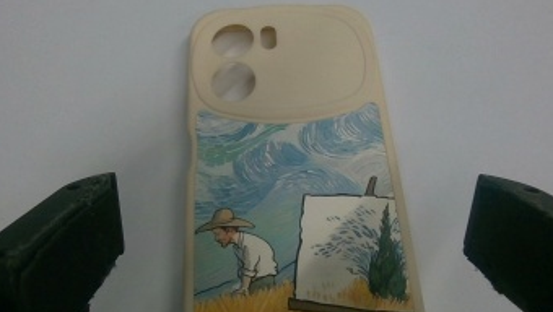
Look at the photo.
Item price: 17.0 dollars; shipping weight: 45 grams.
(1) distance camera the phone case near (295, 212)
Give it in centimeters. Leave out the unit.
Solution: 13.4
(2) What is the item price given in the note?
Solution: The item price is 17.0 dollars.
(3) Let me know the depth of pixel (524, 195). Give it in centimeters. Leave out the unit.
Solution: 7.5
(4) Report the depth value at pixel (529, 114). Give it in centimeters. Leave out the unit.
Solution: 16.3
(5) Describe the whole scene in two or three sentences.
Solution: A beige phone case printed with a painting-style picture lies on a plain, pale surface. The picture shows a man in a straw hat bending over near a canvas on an easel, under a swirling sky. Two dark gripper fingers show at the left and right edges of the photo.
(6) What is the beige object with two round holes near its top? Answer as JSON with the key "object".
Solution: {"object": "phone case"}
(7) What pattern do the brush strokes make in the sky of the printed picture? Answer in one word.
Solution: Swirls
